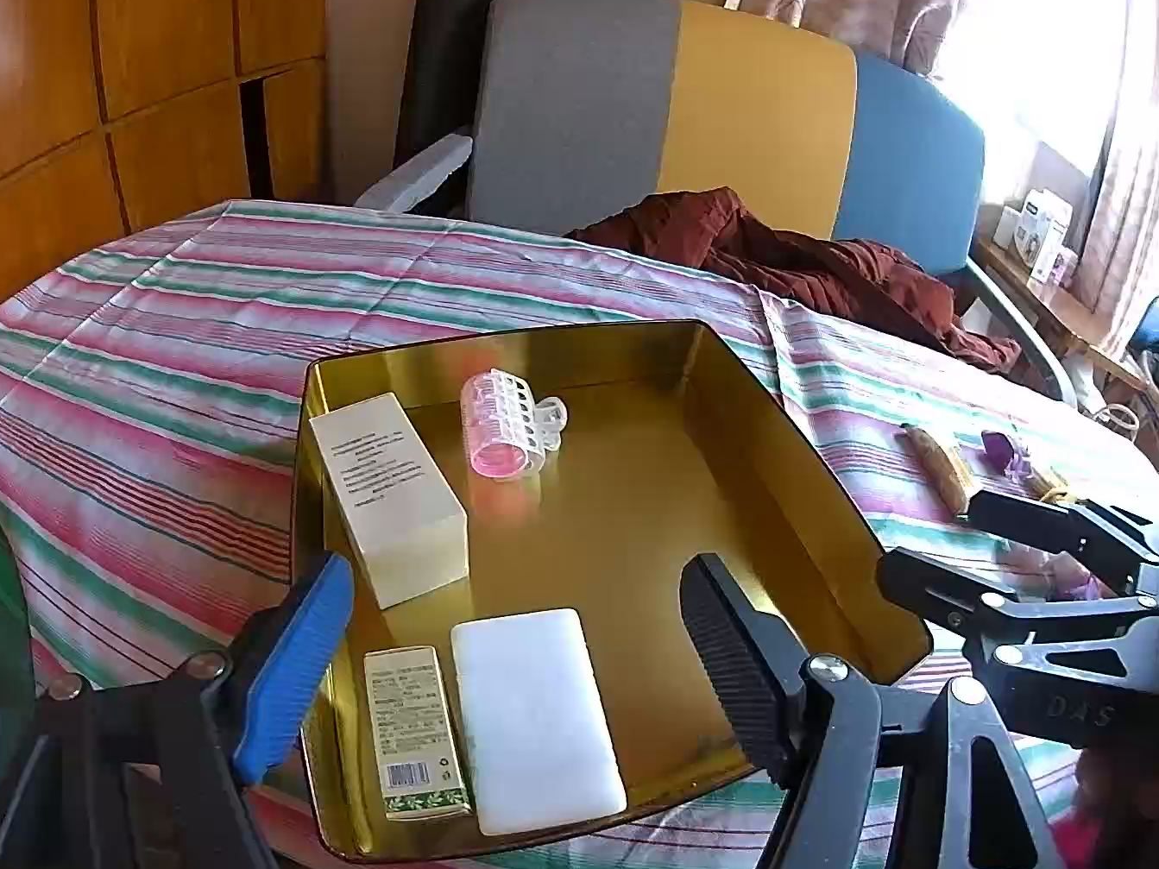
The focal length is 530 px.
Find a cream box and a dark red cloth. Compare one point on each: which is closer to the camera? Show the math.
Cream box: at (389, 497), depth ≈ 23.6 cm
Dark red cloth: at (803, 250), depth ≈ 61.2 cm
Depths: 23.6 < 61.2
Closer: cream box
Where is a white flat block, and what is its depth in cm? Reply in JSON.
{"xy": [536, 717], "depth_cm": 19.0}
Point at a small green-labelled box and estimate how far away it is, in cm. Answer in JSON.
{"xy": [419, 730], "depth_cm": 17.5}
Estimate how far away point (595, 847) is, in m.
0.166
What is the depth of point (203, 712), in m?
0.060
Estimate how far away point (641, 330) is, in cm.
36.1
